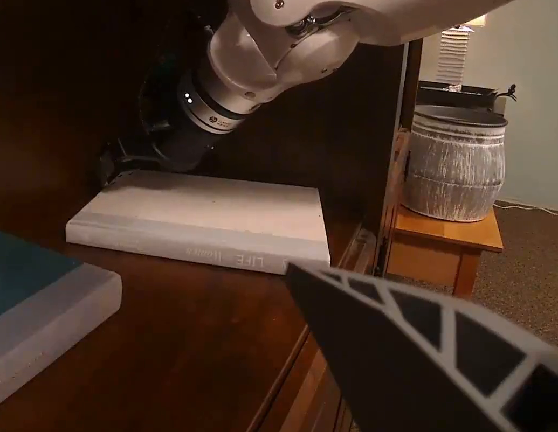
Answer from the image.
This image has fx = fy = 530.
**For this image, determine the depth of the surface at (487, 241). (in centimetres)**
146.9 centimetres.

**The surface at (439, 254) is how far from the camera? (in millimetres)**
1502 millimetres.

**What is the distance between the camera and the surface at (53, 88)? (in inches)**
19.1 inches.

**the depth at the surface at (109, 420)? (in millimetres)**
290 millimetres.

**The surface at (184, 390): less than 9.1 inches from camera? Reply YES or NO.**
NO.

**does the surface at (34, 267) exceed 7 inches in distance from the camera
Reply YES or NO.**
YES.

